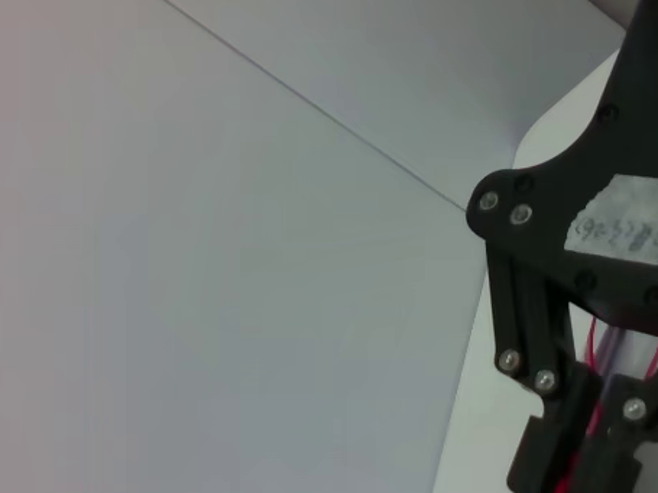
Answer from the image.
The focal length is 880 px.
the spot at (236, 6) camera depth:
68.9 cm
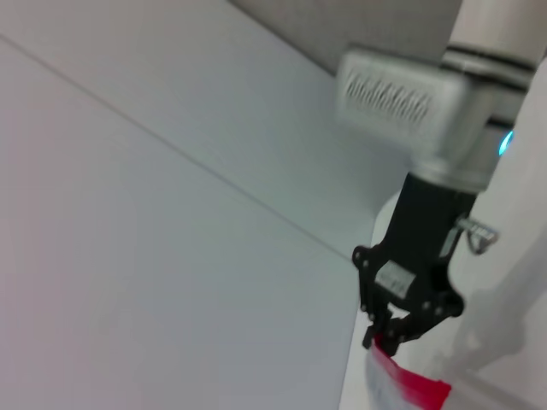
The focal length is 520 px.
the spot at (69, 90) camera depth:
66.0 cm
